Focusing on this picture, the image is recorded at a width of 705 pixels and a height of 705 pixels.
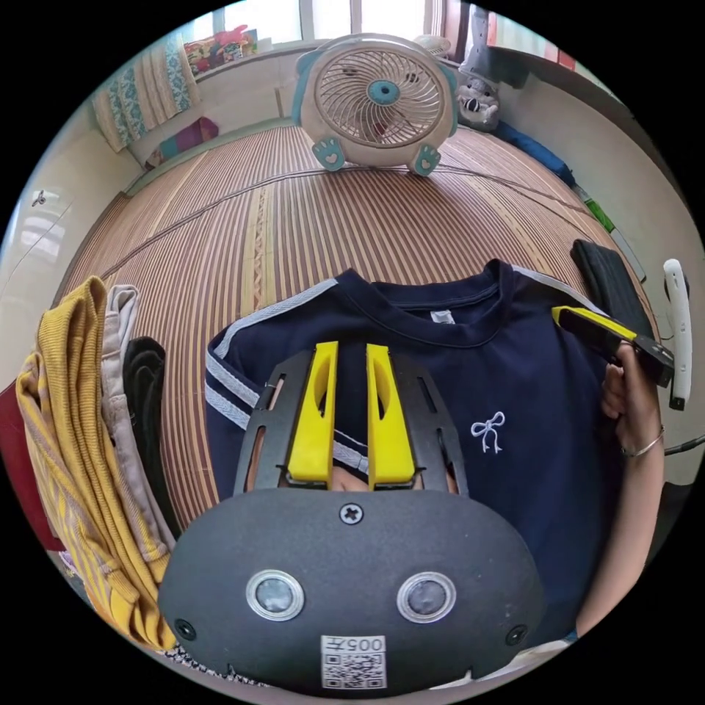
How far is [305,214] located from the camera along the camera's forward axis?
232 millimetres

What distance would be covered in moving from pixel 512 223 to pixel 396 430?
40.3 centimetres

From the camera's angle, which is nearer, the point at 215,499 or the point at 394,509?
the point at 394,509

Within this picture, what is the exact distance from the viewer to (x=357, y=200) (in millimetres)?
244

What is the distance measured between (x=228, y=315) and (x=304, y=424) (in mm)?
166

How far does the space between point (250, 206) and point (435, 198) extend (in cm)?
28.8

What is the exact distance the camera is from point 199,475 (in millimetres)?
135

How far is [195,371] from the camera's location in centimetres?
16.4

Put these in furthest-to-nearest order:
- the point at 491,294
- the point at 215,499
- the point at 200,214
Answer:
the point at 200,214
the point at 491,294
the point at 215,499

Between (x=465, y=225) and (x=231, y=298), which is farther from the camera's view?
(x=465, y=225)

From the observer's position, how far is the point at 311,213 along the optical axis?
0.233 metres

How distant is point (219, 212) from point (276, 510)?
39.9cm

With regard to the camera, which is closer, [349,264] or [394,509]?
[394,509]

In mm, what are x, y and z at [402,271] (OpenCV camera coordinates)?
(52, -90, 205)

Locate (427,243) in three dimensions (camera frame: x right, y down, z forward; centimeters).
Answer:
(8.8, -13.6, 22.0)

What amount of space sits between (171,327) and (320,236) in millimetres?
206

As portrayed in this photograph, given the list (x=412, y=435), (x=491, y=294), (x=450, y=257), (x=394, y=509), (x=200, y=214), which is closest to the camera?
(x=394, y=509)

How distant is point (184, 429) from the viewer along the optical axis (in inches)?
5.81

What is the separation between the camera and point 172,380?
0.533 feet

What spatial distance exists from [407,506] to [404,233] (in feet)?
0.869

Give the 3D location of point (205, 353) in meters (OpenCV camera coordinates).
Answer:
(-0.145, -0.002, 0.170)

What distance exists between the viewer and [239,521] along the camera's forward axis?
41 mm

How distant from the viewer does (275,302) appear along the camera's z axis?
189 millimetres
